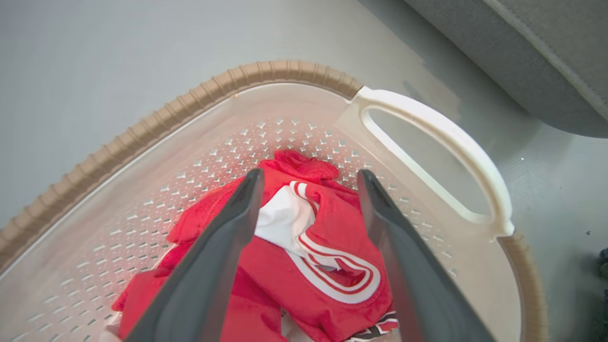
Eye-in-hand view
Input: Depth to the surface at (478,94), please. Report lengths in centimetres. Digits only.
Output: 32.8
Input: I want to know how far the surface at (153,207) is from the camera. Report lengths in centimetres. Digits only.
Output: 14.8
Input: Give me the range from the camera to the surface at (489,78). Report lengths in centimetres. Digits only.
Output: 34.0
Input: depth of the surface at (252,34)
Report lengths in centimetres. Digits only.
Output: 28.6
Input: What depth does the camera see the surface at (187,160) at? Report lengths in centimetres. Digits only.
Output: 14.3
